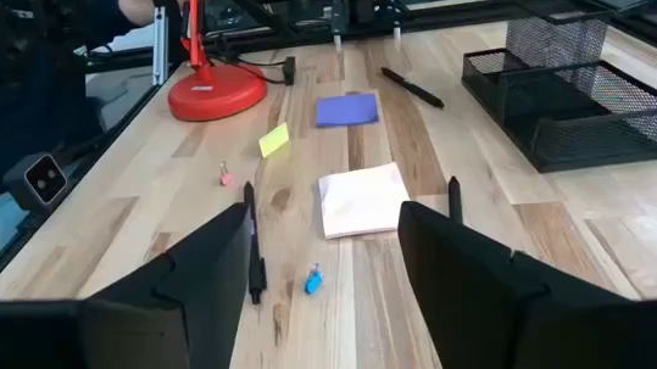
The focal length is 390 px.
The straight-line distance between the gripper tips and the blue clip at pixel (315, 278) is 8 inches.
The left/right displacement of the organizer at pixel (567, 124) relative to the tool tip is 9 inches to the right.
Along the gripper's pointing direction, the organizer at pixel (567, 124) lies ahead of the fingertips by 9 inches.
